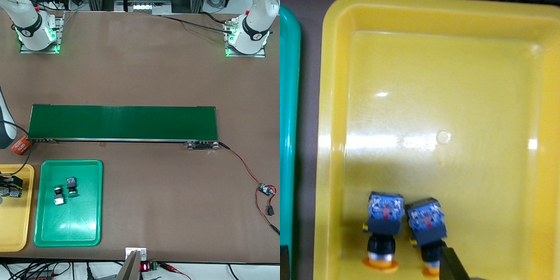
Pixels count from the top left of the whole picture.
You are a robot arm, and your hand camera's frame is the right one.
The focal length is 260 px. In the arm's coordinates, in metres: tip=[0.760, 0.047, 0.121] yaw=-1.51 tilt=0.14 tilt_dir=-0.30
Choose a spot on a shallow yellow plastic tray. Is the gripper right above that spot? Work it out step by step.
Shallow yellow plastic tray: at (554, 133)
Where the gripper would land: (367, 221)
Gap right in the image: about 0.202 m
Gap up in the image: about 0.088 m
Image right, in the arm's axes = (cos(yaw), sin(yaw)) = (cos(-1.51), sin(-1.51)) = (0.061, -0.998)
Image up, in the arm's axes = (-sin(yaw), cos(yaw)) = (0.998, 0.061)
Move = gap right * image right + gap up * image up = 0.202 * (0.061, -0.998) + 0.088 * (0.998, 0.061) = (0.100, -0.196) m
Goal = tip + move = (0.760, 0.047) + (0.100, -0.196) = (0.860, -0.149) m
Length of the move = sqrt(0.100^2 + (-0.196)^2) = 0.220 m
Lined up (within 0.02 m)? 0.220 >= 0.02, so no
